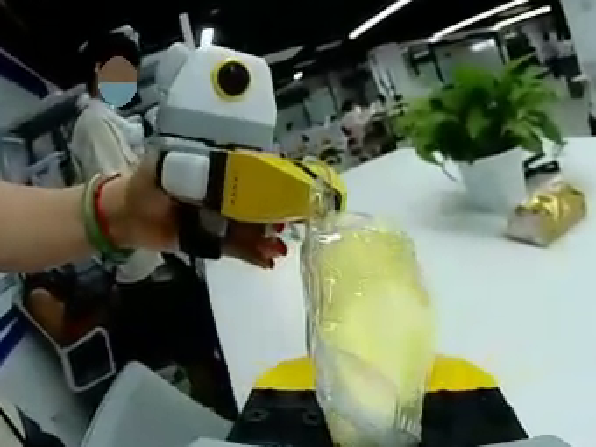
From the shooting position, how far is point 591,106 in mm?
2464

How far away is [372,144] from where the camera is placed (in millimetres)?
5183

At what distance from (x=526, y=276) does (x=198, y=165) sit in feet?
1.649

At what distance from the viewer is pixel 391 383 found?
7.8 cm

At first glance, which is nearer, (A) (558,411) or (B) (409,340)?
(B) (409,340)

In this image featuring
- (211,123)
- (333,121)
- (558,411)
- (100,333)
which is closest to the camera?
(211,123)

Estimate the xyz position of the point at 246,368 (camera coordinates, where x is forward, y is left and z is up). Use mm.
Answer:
(567, 91, -234)

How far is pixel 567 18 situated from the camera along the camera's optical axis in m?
3.408

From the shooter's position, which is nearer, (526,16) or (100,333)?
(100,333)

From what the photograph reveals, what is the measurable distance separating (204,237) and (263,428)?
0.593 feet

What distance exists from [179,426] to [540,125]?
0.813m

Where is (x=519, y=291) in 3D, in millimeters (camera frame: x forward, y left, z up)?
(449, -306, -104)

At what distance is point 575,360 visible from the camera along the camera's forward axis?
290 mm

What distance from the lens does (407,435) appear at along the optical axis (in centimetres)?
7.0

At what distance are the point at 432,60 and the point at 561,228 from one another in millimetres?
4919

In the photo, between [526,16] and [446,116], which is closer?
[446,116]

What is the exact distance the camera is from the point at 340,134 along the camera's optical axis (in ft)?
17.599

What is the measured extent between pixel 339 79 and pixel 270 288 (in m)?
4.976

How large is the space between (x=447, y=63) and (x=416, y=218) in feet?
15.135

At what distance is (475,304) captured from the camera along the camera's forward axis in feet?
1.561

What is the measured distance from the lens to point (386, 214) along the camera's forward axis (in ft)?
3.345

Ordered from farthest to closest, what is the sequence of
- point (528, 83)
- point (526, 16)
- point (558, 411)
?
1. point (526, 16)
2. point (528, 83)
3. point (558, 411)

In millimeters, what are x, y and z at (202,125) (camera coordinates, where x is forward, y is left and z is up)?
(219, 61, 59)
